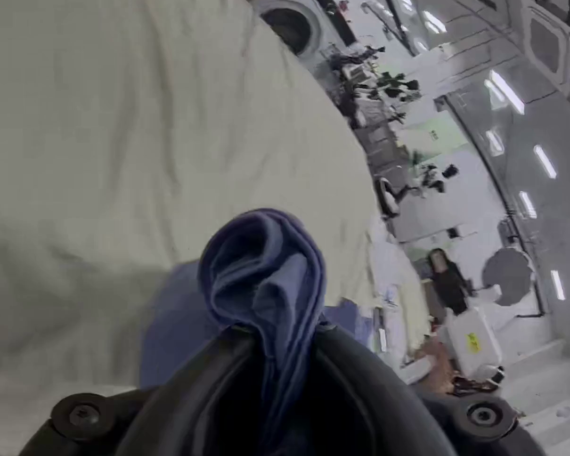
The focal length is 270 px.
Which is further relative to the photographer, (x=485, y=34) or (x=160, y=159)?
(x=485, y=34)

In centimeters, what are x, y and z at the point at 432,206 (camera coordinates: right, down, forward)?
(290.0, -35.6, 478.7)

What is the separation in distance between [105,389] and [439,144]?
5885mm

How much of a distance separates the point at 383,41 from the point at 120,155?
8.444m

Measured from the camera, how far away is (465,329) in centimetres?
33.4

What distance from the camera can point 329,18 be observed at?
46.58 inches

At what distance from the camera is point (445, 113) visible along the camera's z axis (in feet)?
16.101

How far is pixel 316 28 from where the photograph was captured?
1249mm

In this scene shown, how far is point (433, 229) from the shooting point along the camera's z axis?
4755 millimetres

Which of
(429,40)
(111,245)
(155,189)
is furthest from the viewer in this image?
(429,40)

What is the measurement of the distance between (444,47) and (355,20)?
9.320 ft

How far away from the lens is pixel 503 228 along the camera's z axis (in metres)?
5.351

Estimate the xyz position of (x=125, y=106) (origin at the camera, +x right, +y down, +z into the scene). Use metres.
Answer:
(-0.176, -0.128, 0.239)

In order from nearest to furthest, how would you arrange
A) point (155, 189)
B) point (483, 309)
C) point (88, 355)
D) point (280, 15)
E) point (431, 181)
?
point (88, 355) → point (155, 189) → point (483, 309) → point (280, 15) → point (431, 181)

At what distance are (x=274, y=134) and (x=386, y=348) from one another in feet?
2.352

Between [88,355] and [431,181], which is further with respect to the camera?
[431,181]

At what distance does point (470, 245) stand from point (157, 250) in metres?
7.274

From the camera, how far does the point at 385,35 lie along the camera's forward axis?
6044 mm

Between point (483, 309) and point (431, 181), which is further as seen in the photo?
point (431, 181)

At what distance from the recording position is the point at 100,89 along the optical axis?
0.687ft

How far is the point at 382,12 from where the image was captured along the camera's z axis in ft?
19.367

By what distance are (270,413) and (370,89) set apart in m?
5.447

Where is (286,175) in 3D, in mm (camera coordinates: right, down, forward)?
(4, -105, 536)
